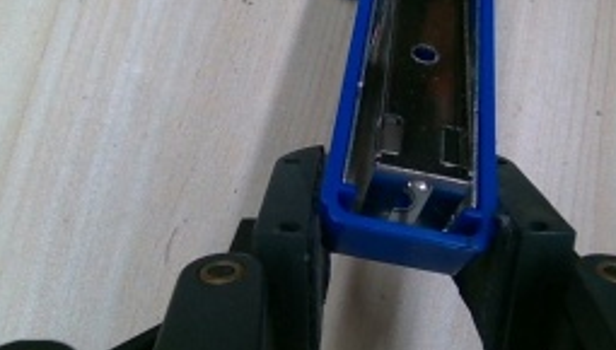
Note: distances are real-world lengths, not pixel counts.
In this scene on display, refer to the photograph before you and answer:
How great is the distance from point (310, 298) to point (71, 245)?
0.081m

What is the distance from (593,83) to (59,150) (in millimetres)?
146

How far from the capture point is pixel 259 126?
5.50 inches

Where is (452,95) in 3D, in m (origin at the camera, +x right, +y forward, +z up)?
(0.023, 0.082, 0.013)

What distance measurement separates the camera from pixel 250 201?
135 mm

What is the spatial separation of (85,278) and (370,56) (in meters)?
0.089

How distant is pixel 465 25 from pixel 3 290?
0.119 meters

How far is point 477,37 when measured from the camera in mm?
87

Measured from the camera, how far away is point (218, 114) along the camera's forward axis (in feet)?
0.462

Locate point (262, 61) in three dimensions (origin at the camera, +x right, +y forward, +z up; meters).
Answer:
(-0.012, 0.145, 0.031)

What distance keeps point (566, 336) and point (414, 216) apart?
2.8cm

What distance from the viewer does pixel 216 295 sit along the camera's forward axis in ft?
0.226

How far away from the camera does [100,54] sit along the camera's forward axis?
0.145 m

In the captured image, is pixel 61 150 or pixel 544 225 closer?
pixel 544 225

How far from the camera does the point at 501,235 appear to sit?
0.076 meters

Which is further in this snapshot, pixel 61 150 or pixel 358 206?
pixel 61 150

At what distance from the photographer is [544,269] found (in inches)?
2.86

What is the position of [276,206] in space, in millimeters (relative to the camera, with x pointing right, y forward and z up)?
(-5, 82, -5)

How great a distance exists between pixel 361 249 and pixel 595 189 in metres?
0.088

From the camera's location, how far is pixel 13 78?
0.469 ft

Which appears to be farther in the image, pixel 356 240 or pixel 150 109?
pixel 150 109
